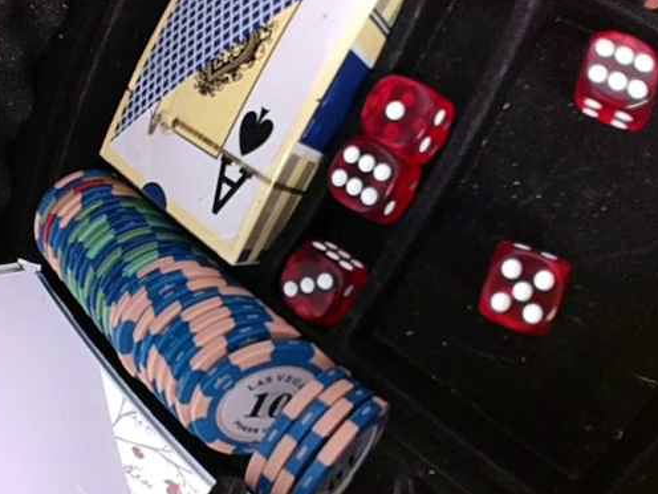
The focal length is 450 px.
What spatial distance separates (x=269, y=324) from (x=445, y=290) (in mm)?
43

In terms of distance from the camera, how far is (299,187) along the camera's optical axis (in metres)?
0.11

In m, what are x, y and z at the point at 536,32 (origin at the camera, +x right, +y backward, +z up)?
(0.046, -0.085, 0.047)

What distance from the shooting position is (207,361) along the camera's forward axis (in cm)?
9.7

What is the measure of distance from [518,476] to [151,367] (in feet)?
0.29

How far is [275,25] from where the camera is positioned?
0.325 feet

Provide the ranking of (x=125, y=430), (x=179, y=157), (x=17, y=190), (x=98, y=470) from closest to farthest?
(x=179, y=157) < (x=17, y=190) < (x=125, y=430) < (x=98, y=470)

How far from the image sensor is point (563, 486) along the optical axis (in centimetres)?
8.5

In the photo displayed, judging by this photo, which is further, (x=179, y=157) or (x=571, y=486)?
(x=179, y=157)

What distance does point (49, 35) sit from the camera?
121 mm

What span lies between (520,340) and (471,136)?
0.05 m

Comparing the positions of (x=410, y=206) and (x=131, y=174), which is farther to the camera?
(x=131, y=174)

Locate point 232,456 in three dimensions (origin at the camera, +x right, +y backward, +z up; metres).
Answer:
(-0.026, -0.111, -0.056)

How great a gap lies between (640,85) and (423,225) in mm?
55

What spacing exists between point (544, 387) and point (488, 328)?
20 mm

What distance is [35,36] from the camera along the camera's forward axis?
0.384 ft

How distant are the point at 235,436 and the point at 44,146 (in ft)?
0.36

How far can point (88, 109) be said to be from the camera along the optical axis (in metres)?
0.12

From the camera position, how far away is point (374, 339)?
11.1 centimetres

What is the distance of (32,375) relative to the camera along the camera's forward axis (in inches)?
8.18

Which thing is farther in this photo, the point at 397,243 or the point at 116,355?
the point at 116,355

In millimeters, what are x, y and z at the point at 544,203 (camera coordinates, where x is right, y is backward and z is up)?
(48, -94, 10)

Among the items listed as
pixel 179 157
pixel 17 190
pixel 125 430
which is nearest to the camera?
pixel 179 157
